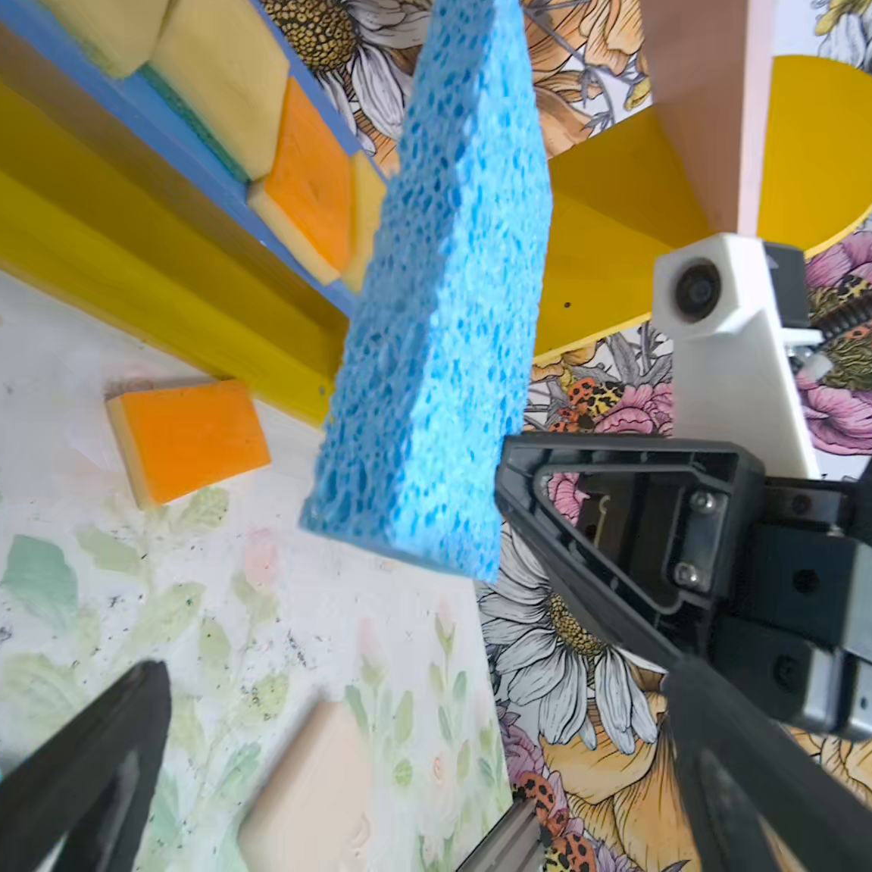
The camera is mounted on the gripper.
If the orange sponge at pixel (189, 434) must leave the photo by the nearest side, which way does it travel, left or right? left
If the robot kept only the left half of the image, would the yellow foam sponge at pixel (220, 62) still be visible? yes
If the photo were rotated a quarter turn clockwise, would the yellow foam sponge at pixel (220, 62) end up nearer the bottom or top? top
